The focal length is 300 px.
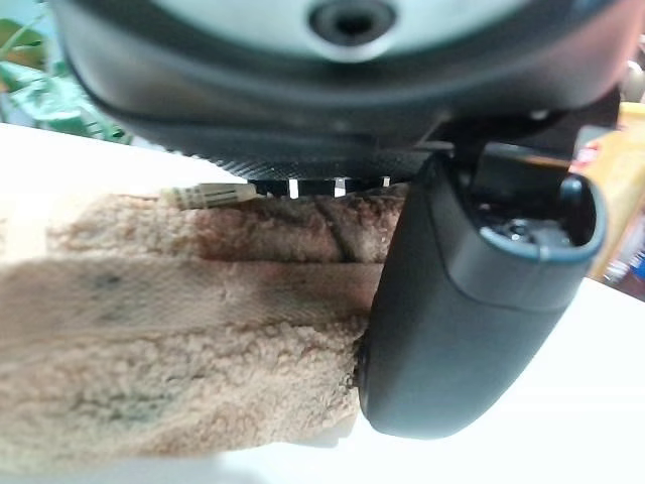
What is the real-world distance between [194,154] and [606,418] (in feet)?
0.698

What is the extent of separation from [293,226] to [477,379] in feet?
0.193

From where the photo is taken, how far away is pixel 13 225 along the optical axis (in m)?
0.071

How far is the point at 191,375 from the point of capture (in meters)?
0.078

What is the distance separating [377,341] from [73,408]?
0.240 feet

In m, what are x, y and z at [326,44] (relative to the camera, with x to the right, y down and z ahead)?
(-0.002, -0.030, 0.045)

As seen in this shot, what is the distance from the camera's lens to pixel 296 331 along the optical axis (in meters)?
0.083

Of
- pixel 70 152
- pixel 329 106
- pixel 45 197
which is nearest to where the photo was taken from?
pixel 329 106

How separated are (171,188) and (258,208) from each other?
22 mm

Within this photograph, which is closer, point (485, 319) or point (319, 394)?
point (485, 319)

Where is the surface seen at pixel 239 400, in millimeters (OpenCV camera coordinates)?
(-28, 41, 87)

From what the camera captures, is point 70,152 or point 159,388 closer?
point 159,388

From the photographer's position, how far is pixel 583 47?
0.145 feet

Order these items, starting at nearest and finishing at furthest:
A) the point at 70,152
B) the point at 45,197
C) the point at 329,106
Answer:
1. the point at 329,106
2. the point at 45,197
3. the point at 70,152

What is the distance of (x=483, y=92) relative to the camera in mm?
50

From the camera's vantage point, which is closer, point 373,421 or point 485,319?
point 485,319

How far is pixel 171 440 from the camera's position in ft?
0.296

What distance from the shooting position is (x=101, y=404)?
72 millimetres

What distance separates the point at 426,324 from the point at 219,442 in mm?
75

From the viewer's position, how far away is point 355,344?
0.286ft

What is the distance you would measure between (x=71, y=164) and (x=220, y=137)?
8.5 cm

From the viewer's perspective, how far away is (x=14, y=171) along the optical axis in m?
0.094

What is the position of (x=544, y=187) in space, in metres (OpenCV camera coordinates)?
(0.039, -0.013, 0.058)
